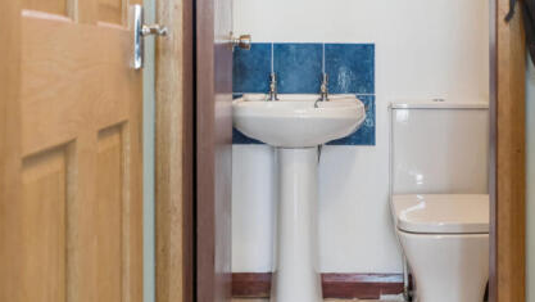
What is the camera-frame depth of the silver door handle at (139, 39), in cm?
138.0
